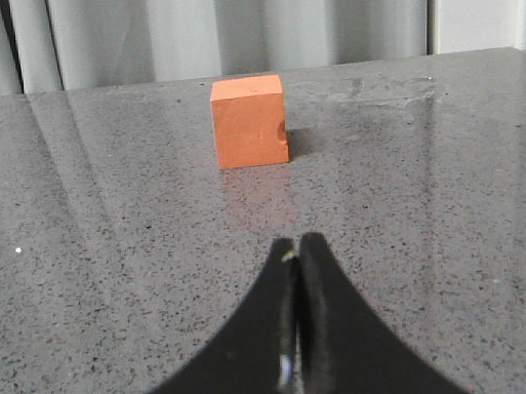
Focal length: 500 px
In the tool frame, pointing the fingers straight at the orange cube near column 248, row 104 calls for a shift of 40 mm to the left and 43 mm down.
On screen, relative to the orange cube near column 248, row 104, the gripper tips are lower.
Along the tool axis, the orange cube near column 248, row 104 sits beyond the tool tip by 278 mm.
